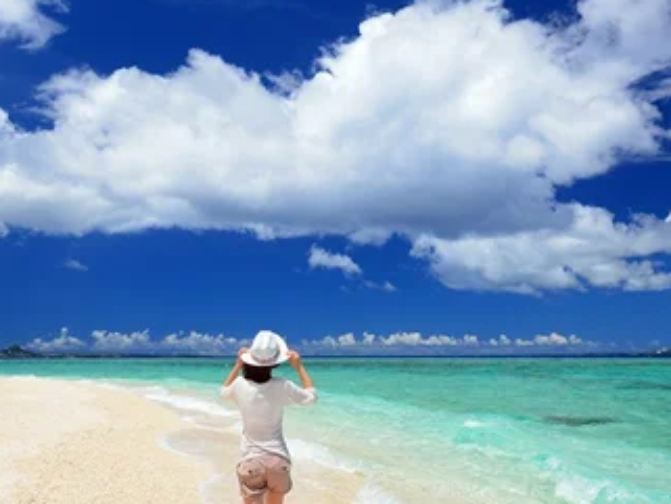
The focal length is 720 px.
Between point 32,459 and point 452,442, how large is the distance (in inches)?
404

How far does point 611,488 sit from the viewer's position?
39.6 feet

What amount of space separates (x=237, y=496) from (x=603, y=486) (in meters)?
6.14

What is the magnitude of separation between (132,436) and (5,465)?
17.1ft

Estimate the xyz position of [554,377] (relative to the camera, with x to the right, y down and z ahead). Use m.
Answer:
(18.99, 11.04, 63.43)

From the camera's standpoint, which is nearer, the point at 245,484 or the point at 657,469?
the point at 245,484

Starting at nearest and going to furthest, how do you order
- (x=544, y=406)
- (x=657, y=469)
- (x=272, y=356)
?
(x=272, y=356), (x=657, y=469), (x=544, y=406)

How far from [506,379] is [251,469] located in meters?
54.9

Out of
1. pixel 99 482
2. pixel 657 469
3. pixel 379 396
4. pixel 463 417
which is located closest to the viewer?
pixel 99 482

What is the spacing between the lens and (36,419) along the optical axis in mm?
18280

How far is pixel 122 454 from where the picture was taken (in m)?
13.5

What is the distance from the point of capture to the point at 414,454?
16.1 meters

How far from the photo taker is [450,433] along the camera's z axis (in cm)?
2008

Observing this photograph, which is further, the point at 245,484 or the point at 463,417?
the point at 463,417

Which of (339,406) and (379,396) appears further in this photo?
(379,396)

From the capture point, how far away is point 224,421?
72.1ft

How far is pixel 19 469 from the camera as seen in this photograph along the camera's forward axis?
11.1 m

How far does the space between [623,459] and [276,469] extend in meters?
12.6

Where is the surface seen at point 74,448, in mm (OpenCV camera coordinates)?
(-5053, 3815, 13633)

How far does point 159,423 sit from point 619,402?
22297 millimetres

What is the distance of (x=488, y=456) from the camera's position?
15782 mm

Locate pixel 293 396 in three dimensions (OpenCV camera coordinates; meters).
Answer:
(-0.38, 1.30, 6.41)

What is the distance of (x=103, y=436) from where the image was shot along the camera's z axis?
52.1 ft
